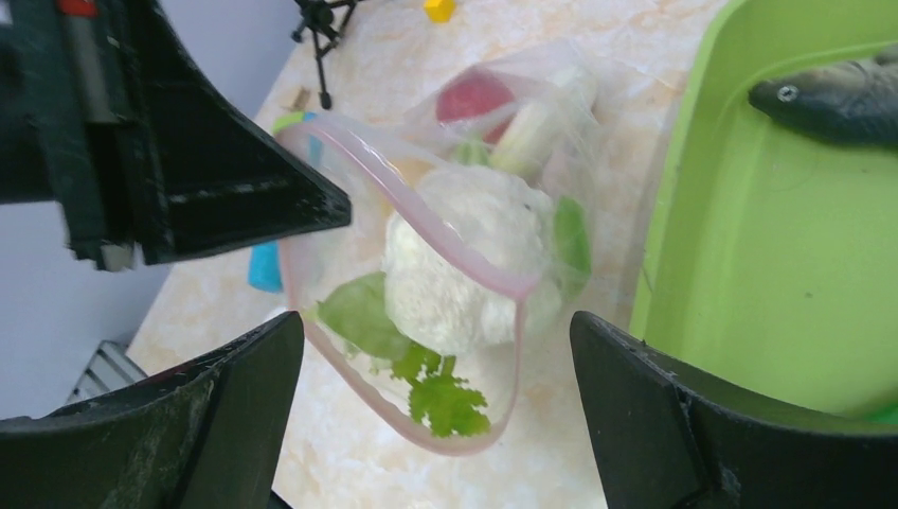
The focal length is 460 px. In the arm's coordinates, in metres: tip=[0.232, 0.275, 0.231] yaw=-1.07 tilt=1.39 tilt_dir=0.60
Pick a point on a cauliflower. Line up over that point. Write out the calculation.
Cauliflower: at (453, 315)
Where the gripper would land: (587, 419)
Gap right in the picture ~ -0.027 m
Gap up in the picture ~ 0.028 m
Picture right, in the arm's axes = (cos(yaw), sin(yaw)) = (cos(-1.07), sin(-1.07)) = (0.480, -0.877)
Picture up, in the arm's axes = (-sin(yaw), cos(yaw)) = (0.877, 0.480)
Move = gap right * picture right + gap up * picture up = -0.027 * (0.480, -0.877) + 0.028 * (0.877, 0.480) = (0.012, 0.037) m
Goal = tip + move = (0.232, 0.275) + (0.012, 0.037) = (0.244, 0.312) m
Length of the move = sqrt(0.012**2 + 0.037**2) = 0.039 m
Already lined up (within 0.02 m)? 0.039 >= 0.02, so no
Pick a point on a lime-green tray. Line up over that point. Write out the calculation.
Lime-green tray: at (768, 291)
Where the gripper would land: (587, 419)
Gap right in the picture ~ 0.126 m
Gap up in the picture ~ 0.068 m
Picture right, in the arm's axes = (cos(yaw), sin(yaw)) = (cos(-1.07), sin(-1.07)) = (0.480, -0.877)
Picture up, in the arm's axes = (-sin(yaw), cos(yaw)) = (0.877, 0.480)
Move = gap right * picture right + gap up * picture up = 0.126 * (0.480, -0.877) + 0.068 * (0.877, 0.480) = (0.120, -0.078) m
Goal = tip + move = (0.232, 0.275) + (0.120, -0.078) = (0.352, 0.197) m
Length of the move = sqrt(0.120**2 + (-0.078)**2) = 0.143 m
Already lined up (within 0.02 m)? 0.143 >= 0.02, so no
